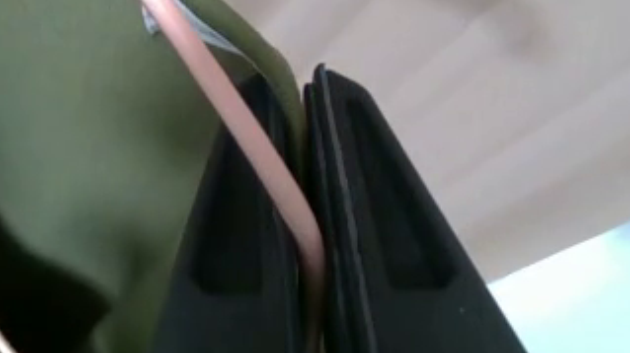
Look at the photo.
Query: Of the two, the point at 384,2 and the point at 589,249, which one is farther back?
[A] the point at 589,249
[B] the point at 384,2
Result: A
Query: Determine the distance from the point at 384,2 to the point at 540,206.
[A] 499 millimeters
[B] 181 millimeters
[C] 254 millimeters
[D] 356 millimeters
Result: A
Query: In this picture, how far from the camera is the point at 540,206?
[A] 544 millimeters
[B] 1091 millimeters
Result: B
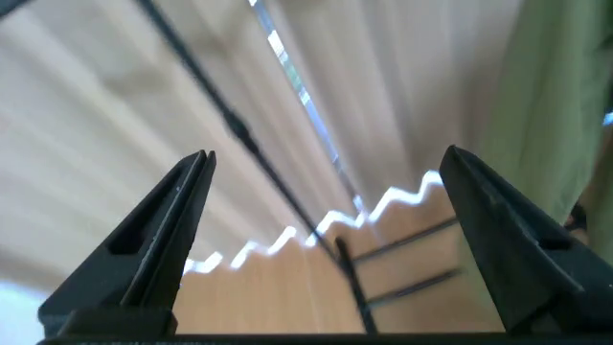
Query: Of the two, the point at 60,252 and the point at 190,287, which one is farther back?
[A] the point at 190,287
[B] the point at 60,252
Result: A
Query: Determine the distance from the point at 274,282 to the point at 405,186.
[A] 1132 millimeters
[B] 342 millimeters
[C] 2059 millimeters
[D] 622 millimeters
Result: D
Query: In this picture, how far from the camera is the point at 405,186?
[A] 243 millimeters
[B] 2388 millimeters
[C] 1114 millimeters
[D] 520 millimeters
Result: C
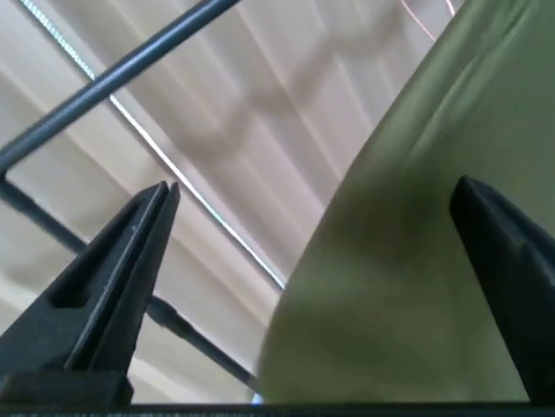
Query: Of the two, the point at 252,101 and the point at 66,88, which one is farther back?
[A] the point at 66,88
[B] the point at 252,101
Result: B
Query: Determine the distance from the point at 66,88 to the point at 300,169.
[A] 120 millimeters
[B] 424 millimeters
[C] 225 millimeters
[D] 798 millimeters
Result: B
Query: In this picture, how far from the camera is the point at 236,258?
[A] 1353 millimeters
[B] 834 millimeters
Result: B
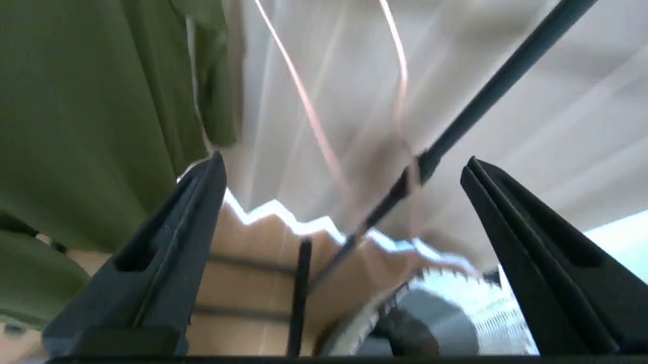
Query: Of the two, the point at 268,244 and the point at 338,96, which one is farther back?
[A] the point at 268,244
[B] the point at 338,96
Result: A
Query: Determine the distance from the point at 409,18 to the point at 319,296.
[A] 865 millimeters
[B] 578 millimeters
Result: A
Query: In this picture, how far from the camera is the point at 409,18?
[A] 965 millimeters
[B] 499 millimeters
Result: B
